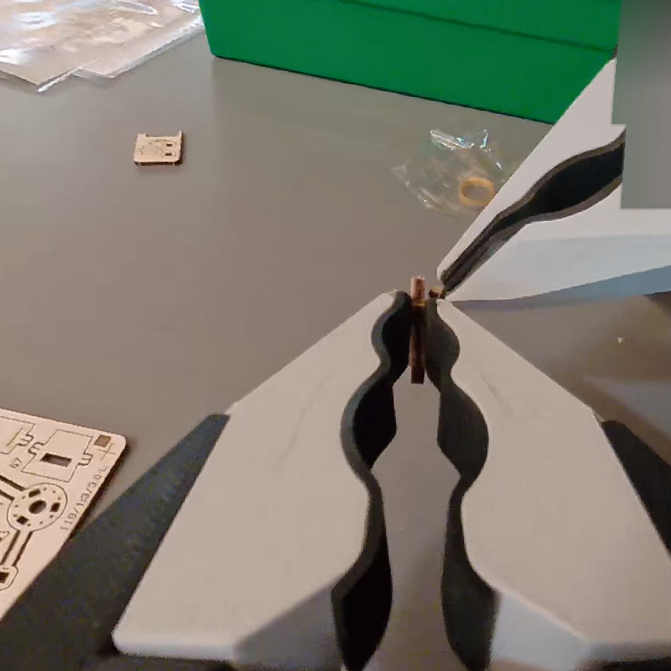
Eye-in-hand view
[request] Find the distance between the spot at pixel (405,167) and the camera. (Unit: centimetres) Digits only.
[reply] 32.7
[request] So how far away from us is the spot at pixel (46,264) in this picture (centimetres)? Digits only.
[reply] 28.6
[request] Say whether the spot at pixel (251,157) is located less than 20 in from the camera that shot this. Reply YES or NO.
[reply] YES
